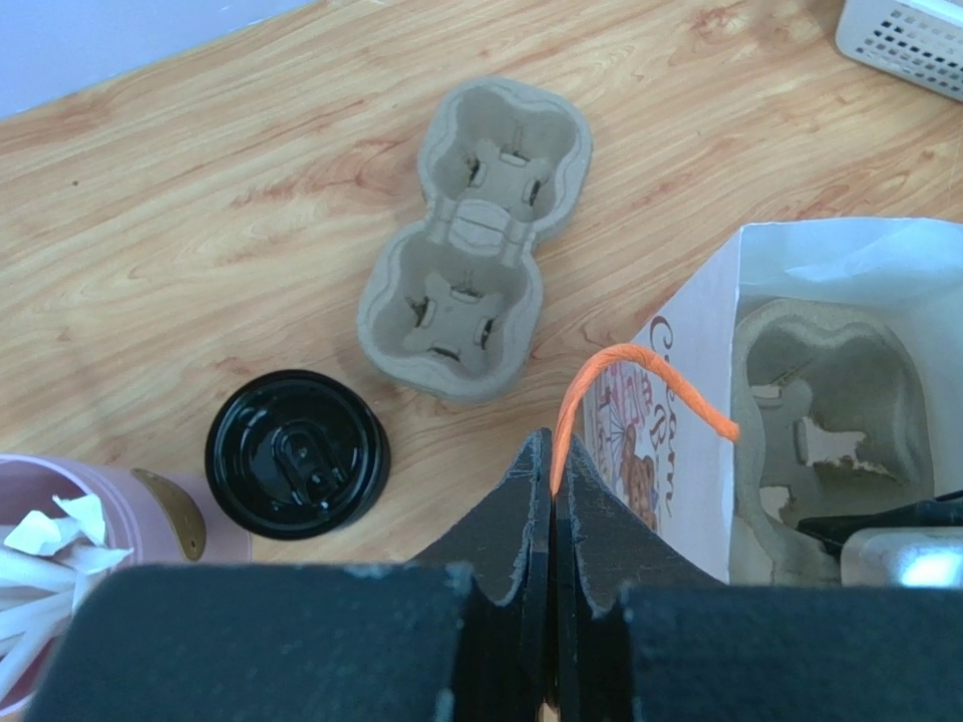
Query: If a curtain were drawn across the photo starting from the left edge, would the pink cup be hidden before the centre is? Answer in JSON.
Result: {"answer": "yes"}
Query: To put the round black lid at the image centre by sliding the object itself, should it move left or right? Answer in JSON.
Result: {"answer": "right"}
Query: Hooking the round black lid and towing it rightward across the picture would take it which way, toward the centre or away from the centre? Answer in JSON.
Result: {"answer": "toward the centre"}
